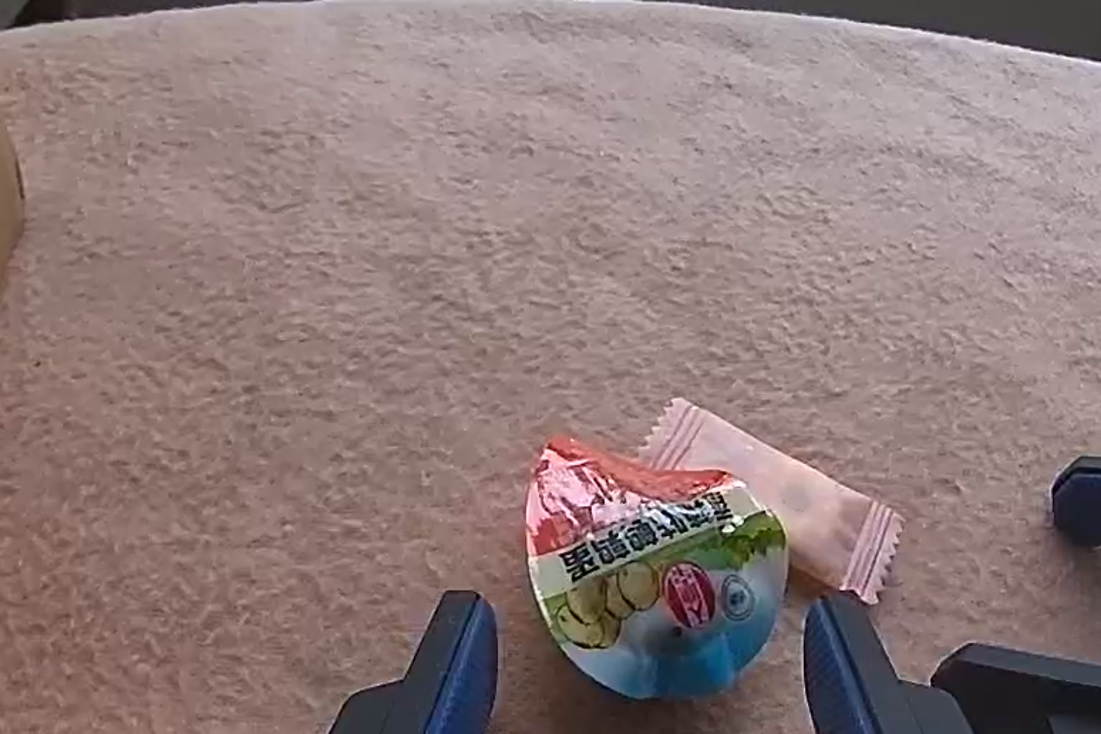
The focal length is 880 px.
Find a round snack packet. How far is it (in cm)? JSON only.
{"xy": [662, 582], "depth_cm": 12.3}
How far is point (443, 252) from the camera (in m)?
0.180
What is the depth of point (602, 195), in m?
0.198
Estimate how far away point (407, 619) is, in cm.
13.0
